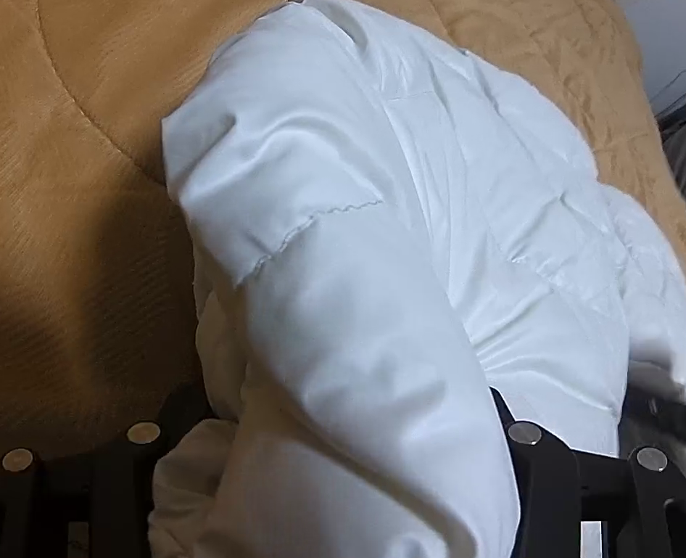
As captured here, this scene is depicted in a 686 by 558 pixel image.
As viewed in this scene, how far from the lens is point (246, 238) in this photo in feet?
0.269

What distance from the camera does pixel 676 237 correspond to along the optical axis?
72.3 centimetres

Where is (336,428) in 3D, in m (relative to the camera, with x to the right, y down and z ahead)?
(-0.001, 0.023, 0.065)

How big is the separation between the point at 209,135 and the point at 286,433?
63mm

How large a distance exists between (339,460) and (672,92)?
8.228 feet

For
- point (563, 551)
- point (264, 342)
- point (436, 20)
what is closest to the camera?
point (563, 551)

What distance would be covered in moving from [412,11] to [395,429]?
41.9 cm

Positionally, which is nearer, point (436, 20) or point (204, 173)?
point (204, 173)

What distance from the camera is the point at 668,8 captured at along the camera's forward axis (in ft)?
4.393

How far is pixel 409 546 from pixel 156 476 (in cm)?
4.5

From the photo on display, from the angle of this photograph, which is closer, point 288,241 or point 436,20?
point 288,241

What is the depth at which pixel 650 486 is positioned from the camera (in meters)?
0.060

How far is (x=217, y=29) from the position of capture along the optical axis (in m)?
0.216

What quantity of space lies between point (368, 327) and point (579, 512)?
0.158ft

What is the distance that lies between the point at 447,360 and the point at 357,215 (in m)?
0.033

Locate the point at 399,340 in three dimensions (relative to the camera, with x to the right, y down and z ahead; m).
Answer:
(0.009, 0.010, 0.073)

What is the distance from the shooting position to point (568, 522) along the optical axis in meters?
0.057

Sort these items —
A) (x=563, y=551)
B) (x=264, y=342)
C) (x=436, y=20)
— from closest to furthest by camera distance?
1. (x=563, y=551)
2. (x=264, y=342)
3. (x=436, y=20)

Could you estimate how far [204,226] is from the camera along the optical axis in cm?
8.5

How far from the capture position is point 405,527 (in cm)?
5.6

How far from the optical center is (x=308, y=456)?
0.065 meters

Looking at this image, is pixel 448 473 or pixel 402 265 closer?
pixel 448 473

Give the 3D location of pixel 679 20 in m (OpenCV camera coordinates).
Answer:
(1.583, -1.131, 1.364)
